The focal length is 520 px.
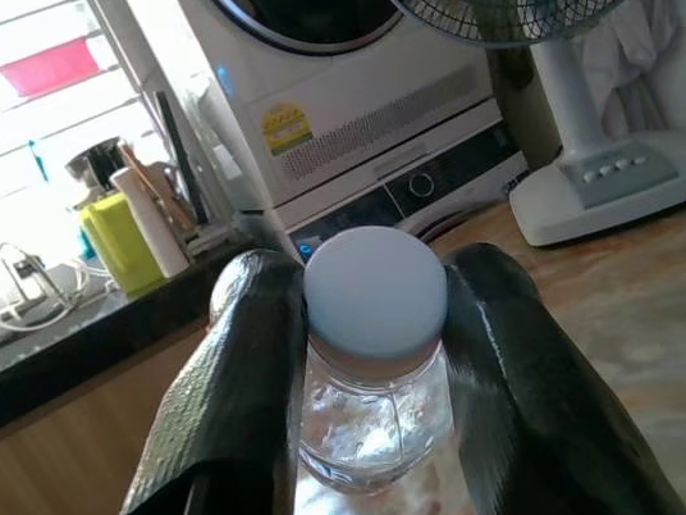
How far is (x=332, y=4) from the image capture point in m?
0.935

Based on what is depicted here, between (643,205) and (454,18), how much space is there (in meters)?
0.298

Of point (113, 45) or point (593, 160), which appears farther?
point (113, 45)

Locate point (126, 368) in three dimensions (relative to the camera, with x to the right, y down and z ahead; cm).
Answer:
(-41.4, 21.2, 98.9)

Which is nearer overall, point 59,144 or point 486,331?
point 486,331

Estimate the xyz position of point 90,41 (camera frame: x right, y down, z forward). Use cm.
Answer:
(-67.4, -57.5, 136.7)

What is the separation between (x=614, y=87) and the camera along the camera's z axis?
90.1cm

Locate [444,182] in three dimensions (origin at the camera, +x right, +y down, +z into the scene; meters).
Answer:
(0.206, -0.151, 1.052)

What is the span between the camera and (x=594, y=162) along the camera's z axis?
2.108 feet

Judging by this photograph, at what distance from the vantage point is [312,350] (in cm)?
10.0

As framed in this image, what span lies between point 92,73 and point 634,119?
129.7 cm

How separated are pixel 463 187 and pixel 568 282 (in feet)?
1.848

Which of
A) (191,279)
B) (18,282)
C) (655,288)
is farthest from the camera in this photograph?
(18,282)

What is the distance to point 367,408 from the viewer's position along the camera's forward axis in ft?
0.374

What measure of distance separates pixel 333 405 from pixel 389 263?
0.037 meters

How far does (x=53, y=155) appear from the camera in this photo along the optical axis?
1.363m

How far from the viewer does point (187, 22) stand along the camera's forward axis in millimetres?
853

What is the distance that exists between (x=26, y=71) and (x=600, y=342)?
1.483 m

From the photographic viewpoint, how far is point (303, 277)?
0.097 metres

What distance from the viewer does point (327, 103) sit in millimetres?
954

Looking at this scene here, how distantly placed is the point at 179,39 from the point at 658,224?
2.797 feet

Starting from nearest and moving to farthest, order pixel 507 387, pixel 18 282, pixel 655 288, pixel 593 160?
pixel 507 387
pixel 655 288
pixel 593 160
pixel 18 282

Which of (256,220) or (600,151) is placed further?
(256,220)
